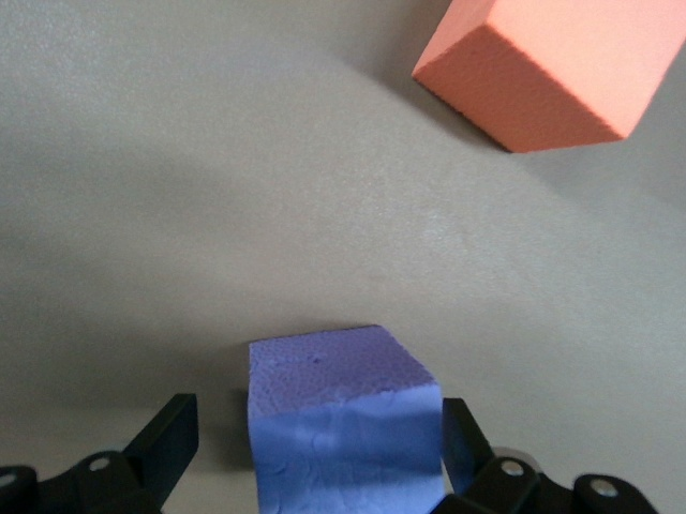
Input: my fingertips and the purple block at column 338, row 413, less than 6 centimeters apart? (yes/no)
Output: Yes.
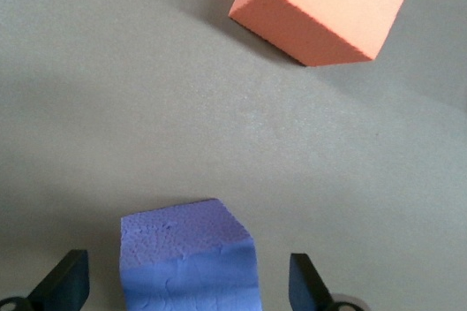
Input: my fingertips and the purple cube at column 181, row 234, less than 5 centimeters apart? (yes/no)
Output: Yes.
